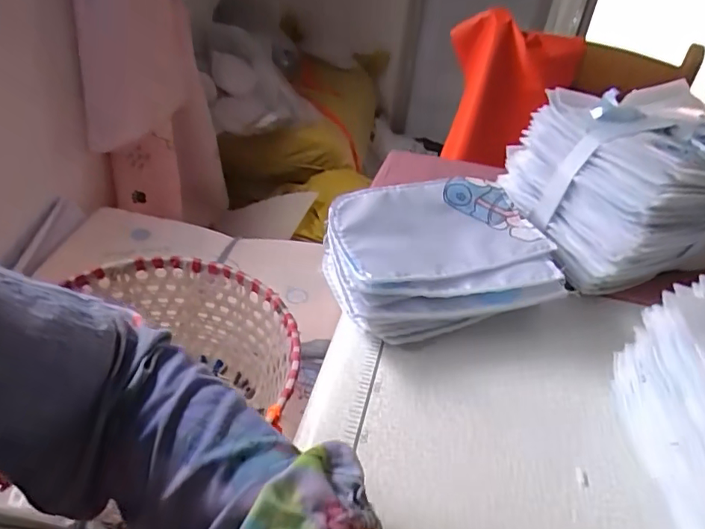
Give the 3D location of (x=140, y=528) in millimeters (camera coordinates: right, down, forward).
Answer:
(-130, 161, 329)

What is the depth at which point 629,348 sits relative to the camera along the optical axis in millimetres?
446

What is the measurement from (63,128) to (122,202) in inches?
9.27

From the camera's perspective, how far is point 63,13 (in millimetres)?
1174

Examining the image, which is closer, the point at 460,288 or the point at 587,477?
the point at 587,477

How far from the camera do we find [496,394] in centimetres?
46.0

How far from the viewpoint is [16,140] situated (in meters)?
1.231

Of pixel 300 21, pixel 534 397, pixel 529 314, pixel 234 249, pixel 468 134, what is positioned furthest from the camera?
pixel 300 21

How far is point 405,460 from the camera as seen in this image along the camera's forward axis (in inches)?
15.74

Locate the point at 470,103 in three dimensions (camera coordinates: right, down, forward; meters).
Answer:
(0.246, -0.336, 1.093)

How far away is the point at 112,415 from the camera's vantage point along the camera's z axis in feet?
0.990

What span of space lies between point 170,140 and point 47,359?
4.306 feet

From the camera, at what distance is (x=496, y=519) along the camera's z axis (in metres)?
0.373

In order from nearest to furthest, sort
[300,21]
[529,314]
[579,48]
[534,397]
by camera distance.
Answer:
1. [534,397]
2. [529,314]
3. [579,48]
4. [300,21]

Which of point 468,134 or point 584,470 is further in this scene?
point 468,134

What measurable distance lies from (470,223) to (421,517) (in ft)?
0.971

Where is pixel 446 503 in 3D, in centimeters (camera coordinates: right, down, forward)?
(6.8, 17.2, 37.9)

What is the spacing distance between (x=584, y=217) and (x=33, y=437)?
1.672ft

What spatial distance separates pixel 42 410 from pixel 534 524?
32.2 centimetres

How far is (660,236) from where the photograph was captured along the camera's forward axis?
0.510 m

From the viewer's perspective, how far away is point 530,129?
1.987 feet

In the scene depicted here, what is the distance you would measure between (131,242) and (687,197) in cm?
116.9

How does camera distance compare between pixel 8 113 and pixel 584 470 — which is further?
pixel 8 113
